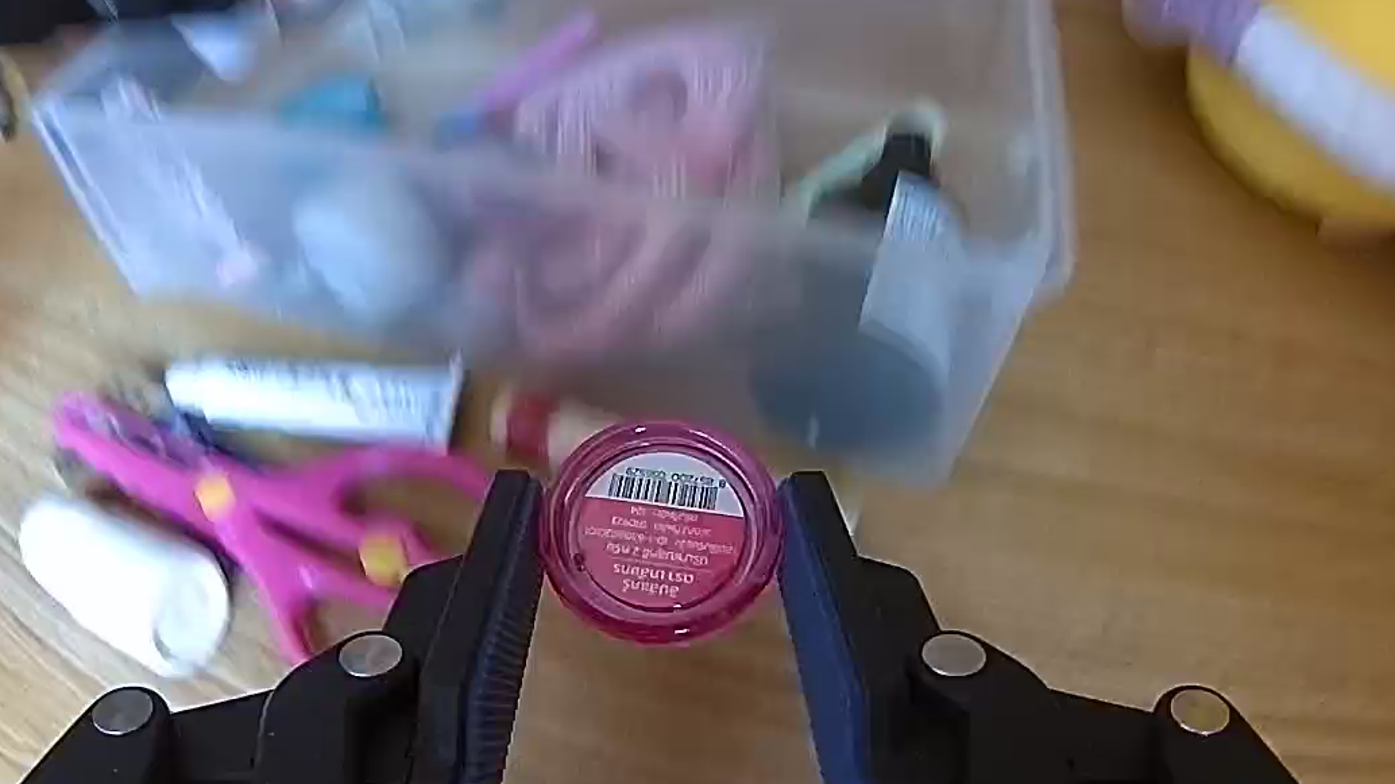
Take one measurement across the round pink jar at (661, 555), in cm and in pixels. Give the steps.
Real size ≈ 3.2 cm
Endpoints: (661, 421), (661, 645)
Apparent size = 645 - 421 = 224 px
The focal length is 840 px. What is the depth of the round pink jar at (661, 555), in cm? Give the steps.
Distance = focal length * real size / apparent size = 840 * 3.2 / 224 = 12.0 cm
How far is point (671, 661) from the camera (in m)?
0.155
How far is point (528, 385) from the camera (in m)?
0.202
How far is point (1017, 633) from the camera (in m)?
0.150
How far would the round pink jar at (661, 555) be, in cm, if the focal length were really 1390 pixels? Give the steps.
Distance = focal length * real size / apparent size = 1390 * 3.2 / 224 = 19.9 cm
